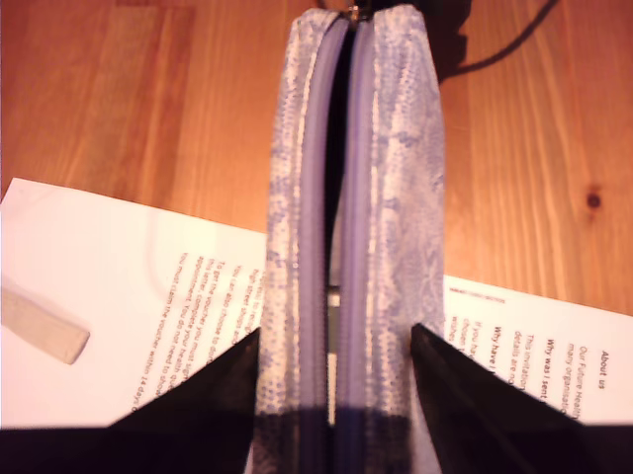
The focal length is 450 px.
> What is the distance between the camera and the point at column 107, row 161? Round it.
About 22 cm.
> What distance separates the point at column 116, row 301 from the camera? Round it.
About 20 cm.
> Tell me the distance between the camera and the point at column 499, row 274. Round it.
About 20 cm.
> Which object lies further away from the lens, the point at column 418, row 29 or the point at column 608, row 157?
The point at column 608, row 157.
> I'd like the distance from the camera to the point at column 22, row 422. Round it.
About 19 cm.
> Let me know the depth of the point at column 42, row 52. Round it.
About 24 cm.
